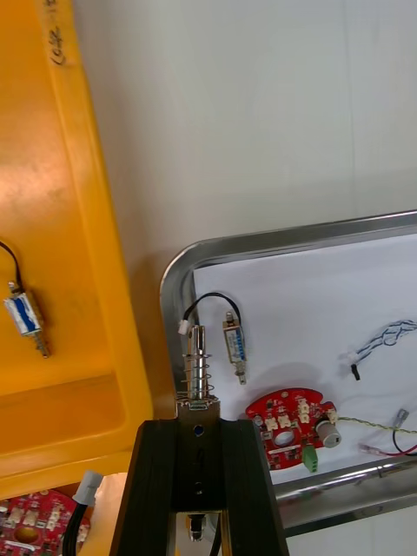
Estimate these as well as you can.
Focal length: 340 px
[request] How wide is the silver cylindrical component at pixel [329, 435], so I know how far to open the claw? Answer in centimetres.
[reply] roughly 1.5 cm
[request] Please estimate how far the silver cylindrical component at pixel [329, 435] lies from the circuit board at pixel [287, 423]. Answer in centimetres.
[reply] Somewhere around 3.6 cm.
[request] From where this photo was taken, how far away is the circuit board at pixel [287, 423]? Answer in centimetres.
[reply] Around 27.7 cm.
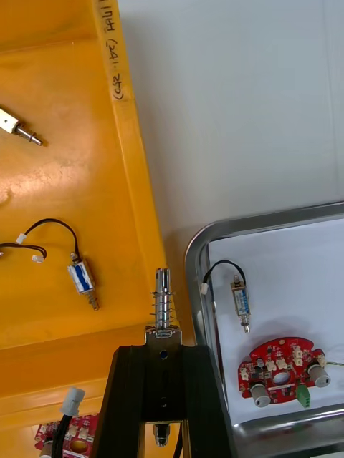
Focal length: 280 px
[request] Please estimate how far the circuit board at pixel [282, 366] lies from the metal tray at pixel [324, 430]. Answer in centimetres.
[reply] Somewhere around 8.9 cm.
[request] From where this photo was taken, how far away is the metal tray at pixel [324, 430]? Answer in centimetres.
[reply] Around 29.4 cm.
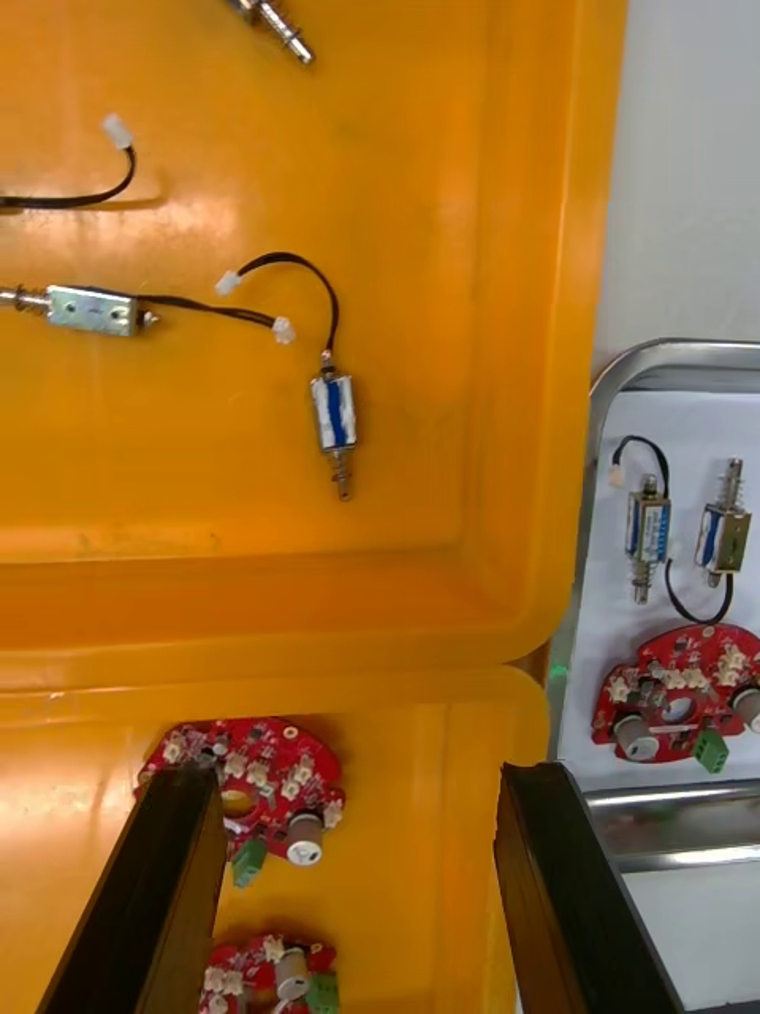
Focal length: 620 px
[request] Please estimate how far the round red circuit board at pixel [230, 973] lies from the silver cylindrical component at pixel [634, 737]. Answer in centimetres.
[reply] Somewhere around 23.0 cm.
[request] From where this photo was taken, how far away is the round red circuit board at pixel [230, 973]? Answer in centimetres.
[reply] Around 30.4 cm.
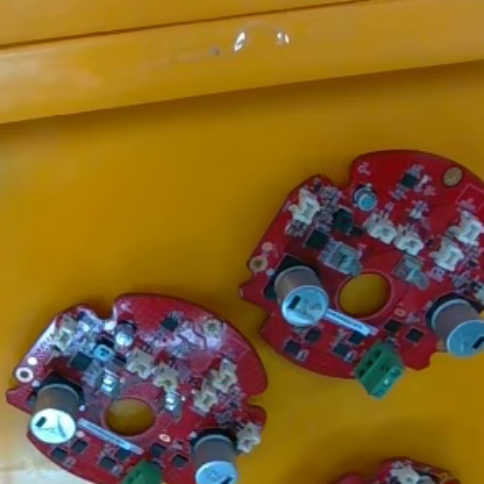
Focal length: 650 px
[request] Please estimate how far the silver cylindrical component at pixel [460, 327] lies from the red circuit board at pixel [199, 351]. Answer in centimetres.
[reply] Somewhere around 9.2 cm.
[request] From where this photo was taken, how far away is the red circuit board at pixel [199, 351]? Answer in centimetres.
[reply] Around 22.9 cm.
